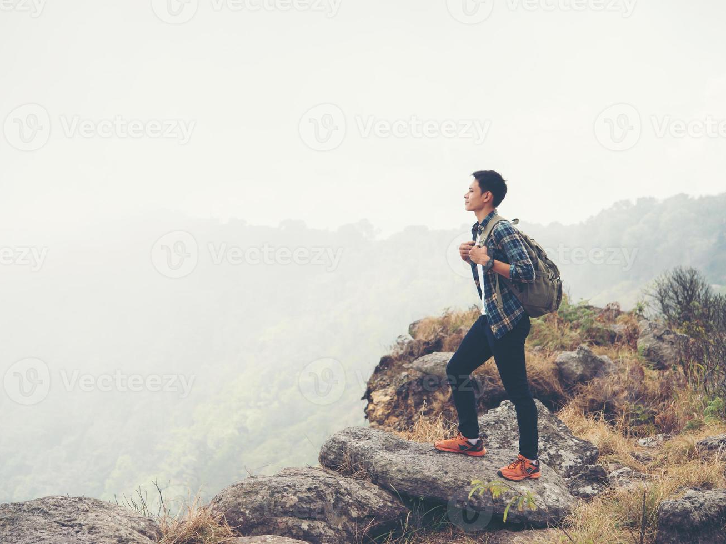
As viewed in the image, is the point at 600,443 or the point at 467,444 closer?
the point at 467,444

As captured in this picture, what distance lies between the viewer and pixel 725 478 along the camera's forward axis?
3.78m

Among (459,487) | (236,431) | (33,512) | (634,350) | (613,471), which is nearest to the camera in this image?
(33,512)

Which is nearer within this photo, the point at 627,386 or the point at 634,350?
the point at 627,386

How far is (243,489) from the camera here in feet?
11.3

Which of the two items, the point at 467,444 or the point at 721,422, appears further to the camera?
the point at 721,422

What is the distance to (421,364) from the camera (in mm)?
7086

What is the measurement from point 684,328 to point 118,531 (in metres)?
8.88

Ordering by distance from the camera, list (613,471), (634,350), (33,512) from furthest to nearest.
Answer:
(634,350)
(613,471)
(33,512)

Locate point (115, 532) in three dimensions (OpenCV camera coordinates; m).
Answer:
(-1.40, 1.48, 2.75)

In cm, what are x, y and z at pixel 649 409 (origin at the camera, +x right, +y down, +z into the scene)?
(361, 174, 615)

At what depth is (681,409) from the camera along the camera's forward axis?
5918 mm

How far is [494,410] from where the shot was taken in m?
5.54

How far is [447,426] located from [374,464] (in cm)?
239

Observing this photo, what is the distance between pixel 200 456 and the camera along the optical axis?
7367cm

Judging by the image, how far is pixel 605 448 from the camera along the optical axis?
5.23 metres

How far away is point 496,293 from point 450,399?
11.4 feet

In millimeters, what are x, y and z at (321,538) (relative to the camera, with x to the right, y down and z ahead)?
(-271, 1764, 3215)

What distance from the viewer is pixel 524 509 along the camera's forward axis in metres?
3.42

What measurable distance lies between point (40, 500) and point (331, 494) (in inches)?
72.5

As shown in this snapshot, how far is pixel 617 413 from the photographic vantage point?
628 centimetres

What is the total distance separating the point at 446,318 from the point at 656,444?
4.11m

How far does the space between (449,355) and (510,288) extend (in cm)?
380
